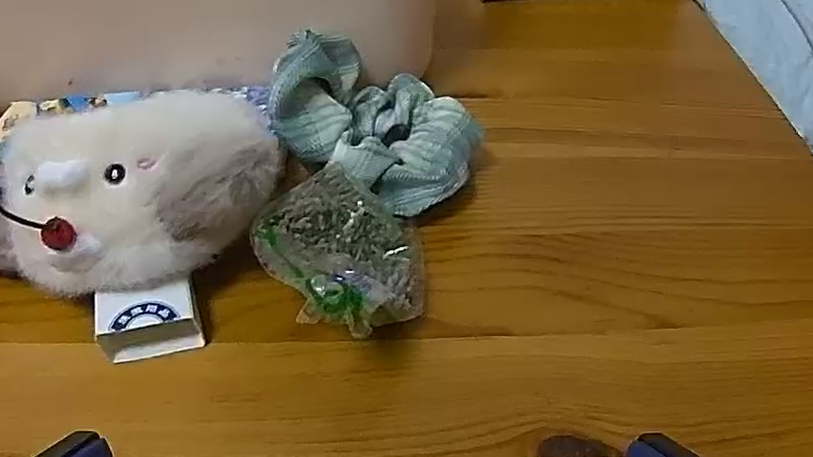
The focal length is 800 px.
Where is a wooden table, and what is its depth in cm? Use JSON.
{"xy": [602, 253], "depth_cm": 28.1}
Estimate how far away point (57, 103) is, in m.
0.327
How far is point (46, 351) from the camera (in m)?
0.248
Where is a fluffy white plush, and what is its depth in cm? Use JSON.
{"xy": [141, 194], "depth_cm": 23.3}
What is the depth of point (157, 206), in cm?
23.4
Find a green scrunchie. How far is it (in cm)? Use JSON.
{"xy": [377, 119], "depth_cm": 31.3}
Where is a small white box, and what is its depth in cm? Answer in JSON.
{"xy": [152, 322], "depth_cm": 23.8}
